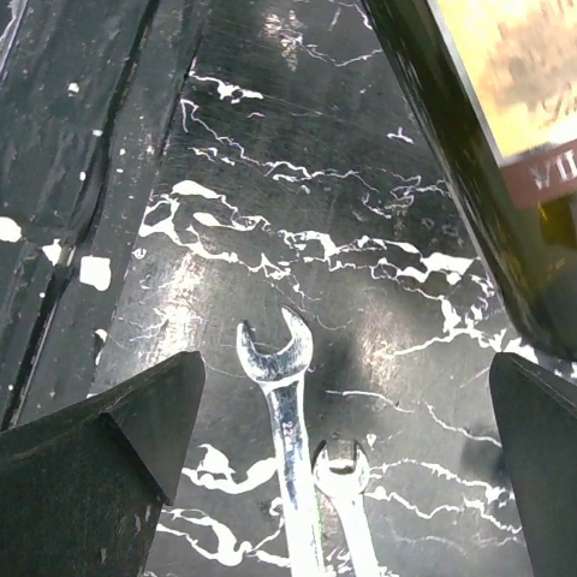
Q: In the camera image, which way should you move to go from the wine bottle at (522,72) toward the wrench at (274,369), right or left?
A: Left
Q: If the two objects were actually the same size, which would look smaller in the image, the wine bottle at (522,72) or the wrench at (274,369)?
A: The wrench
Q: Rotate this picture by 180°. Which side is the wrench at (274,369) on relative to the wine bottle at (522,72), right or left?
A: Right
